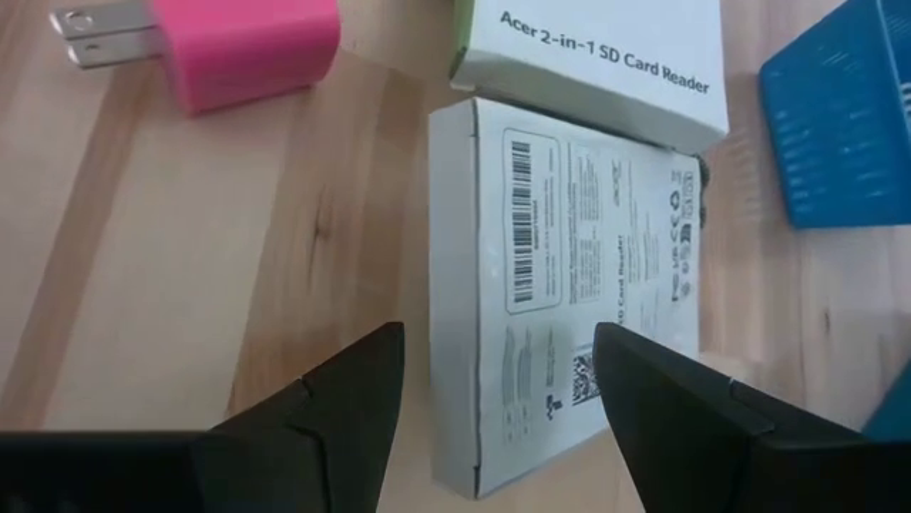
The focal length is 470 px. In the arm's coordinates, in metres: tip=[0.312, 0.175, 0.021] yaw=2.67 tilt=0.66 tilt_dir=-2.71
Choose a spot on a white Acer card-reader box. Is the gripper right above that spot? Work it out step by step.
White Acer card-reader box: pixel (571, 285)
Spot straight below the gripper: (501, 338)
Error right in the picture ~ 0.018 m
Error up in the picture ~ 0.013 m
Picture right, in the arm's axes = (cos(yaw), sin(yaw)) = (cos(2.67), sin(2.67)) = (-0.891, 0.454)
Picture up, in the arm's axes = (-sin(yaw), cos(yaw)) = (-0.454, -0.891)
Move = error right * picture right + error up * picture up = 0.018 * (-0.891, 0.454) + 0.013 * (-0.454, -0.891) = (-0.022, -0.003) m
New position = tip + move = (0.312, 0.175) + (-0.022, -0.003) = (0.290, 0.172) m
Distance to move = sqrt((-0.022)**2 + (-0.003)**2) = 0.022 m
Lined up (within 0.02 m)? 0.022 >= 0.02, so no
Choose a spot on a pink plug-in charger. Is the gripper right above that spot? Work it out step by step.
Pink plug-in charger: pixel (234, 52)
Spot straight below the gripper: (501, 338)
Error right in the picture ~ -0.061 m
Error up in the picture ~ 0.062 m
Picture right, in the arm's axes = (cos(yaw), sin(yaw)) = (cos(2.67), sin(2.67)) = (-0.891, 0.454)
Picture up, in the arm's axes = (-sin(yaw), cos(yaw)) = (-0.454, -0.891)
Move = error right * picture right + error up * picture up = -0.061 * (-0.891, 0.454) + 0.062 * (-0.454, -0.891) = (0.026, -0.083) m
New position = tip + move = (0.312, 0.175) + (0.026, -0.083) = (0.338, 0.092) m
Distance to move = sqrt(0.026**2 + (-0.083)**2) = 0.087 m
Lined up (within 0.02 m)? 0.087 >= 0.02, so no
